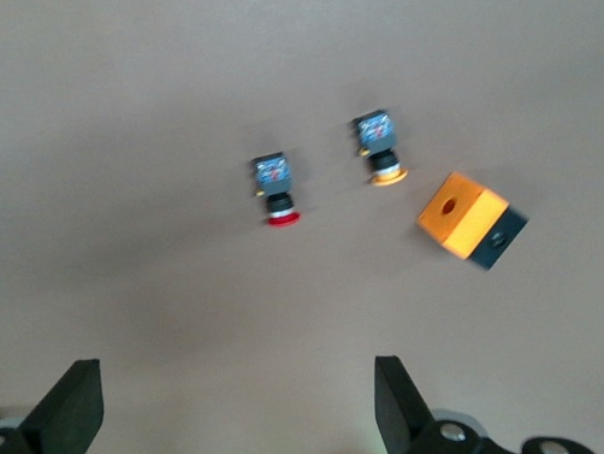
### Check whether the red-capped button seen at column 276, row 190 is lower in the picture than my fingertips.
no

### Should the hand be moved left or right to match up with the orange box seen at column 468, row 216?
right

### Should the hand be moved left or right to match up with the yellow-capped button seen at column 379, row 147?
right

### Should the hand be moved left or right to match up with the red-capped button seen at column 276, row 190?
right

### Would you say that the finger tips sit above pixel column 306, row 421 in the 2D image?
yes

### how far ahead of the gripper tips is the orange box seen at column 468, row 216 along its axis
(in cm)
31.8

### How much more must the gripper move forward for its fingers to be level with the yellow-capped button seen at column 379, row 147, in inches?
13.6

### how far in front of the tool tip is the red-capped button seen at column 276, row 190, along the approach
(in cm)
34.4

